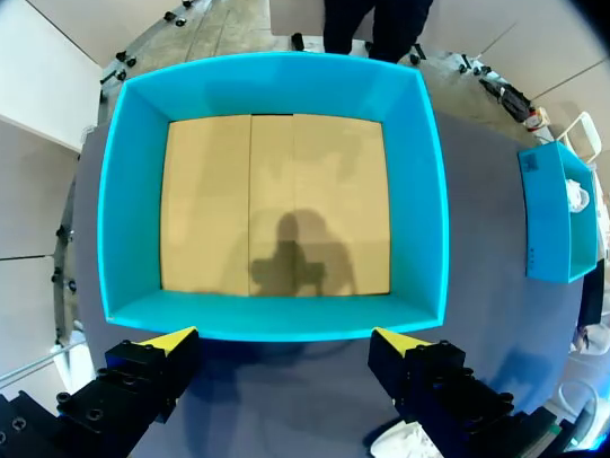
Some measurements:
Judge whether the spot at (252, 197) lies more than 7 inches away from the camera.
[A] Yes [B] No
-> [A]
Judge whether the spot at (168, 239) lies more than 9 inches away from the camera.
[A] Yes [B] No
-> [A]
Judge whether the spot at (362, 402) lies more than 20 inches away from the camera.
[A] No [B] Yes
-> [A]
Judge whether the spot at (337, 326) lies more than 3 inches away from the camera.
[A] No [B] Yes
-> [B]
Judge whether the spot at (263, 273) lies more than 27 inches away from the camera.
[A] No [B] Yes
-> [A]
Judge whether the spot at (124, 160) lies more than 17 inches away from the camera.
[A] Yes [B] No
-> [B]
